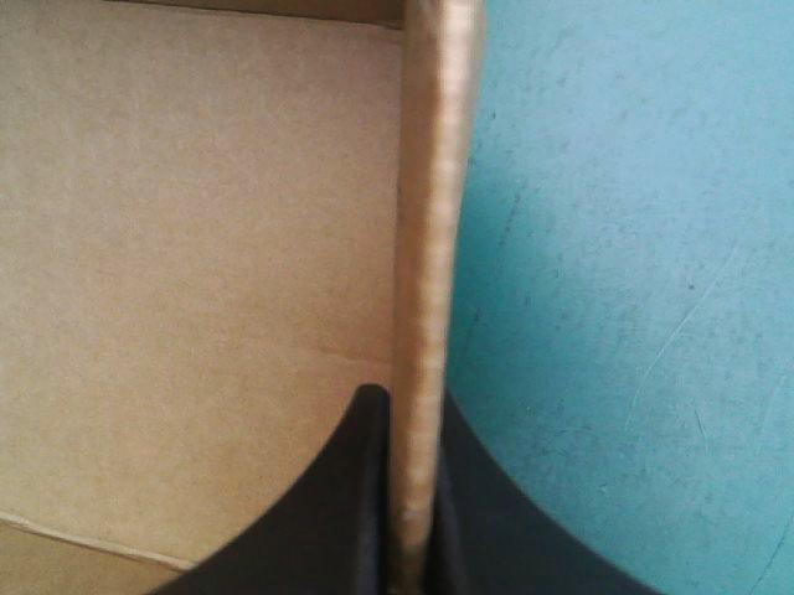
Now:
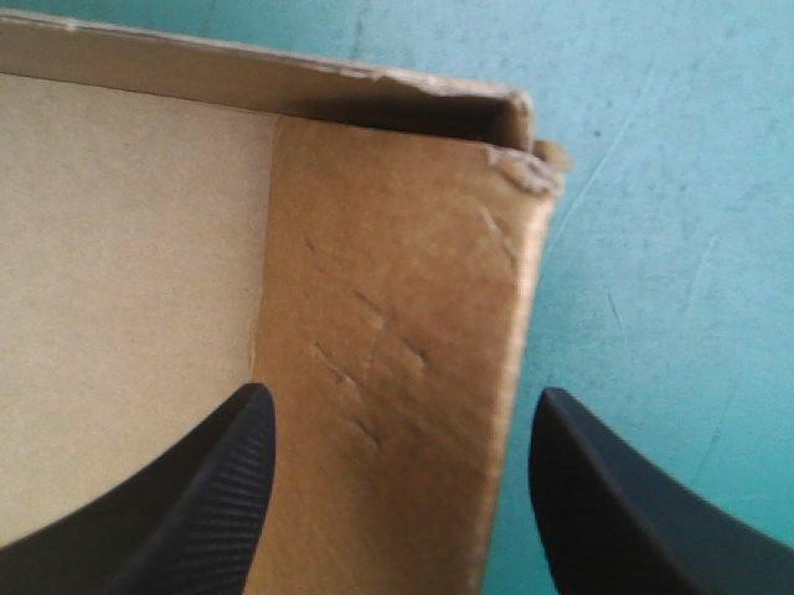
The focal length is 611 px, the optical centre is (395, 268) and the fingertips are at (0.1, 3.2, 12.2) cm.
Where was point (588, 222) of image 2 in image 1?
[681, 352]
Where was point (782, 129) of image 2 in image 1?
out of view
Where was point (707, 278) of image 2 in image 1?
[777, 408]
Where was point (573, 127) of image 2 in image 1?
[672, 281]
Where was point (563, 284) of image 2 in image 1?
[658, 397]
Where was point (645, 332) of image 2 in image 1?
[724, 446]
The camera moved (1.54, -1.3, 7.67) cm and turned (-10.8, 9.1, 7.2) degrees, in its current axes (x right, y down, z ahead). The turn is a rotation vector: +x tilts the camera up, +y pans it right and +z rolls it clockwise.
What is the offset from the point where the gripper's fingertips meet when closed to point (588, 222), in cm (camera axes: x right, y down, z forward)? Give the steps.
Match in image 1: (681, 352)
Lens distortion: small, but the shift is too small to rely on once the turn is undone
Depth ≈ 19.0 cm
Right of the camera = (x − centre x) × depth / focal length = (588 − 395) × 19.0 / 611 = 6.0 cm
Down from the camera = (y − centre y) × depth / focal length = (222 − 268) × 19.0 / 611 = -1.4 cm
From the fingertips = (right, down, depth) − fingertips = (6.0, -1.4, 19.0) − (0.1, 3.2, 12.2) = (5.9, -4.6, 6.8) cm
Would closing now pinch that exact spot? no
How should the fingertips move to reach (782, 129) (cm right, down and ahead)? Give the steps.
Match in image 1: out of view, so can't triangulate
Depth ≈ 18.4 cm
Right of the camera ≈ 11.5 cm
Down from the camera ≈ -4.1 cm
From the fingertips = (right, down, depth) − fingertips = (11.5, -4.1, 18.4) − (0.1, 3.2, 12.2) = (11.4, -7.3, 6.2) cm
Would closing now pinch that exact spot? no
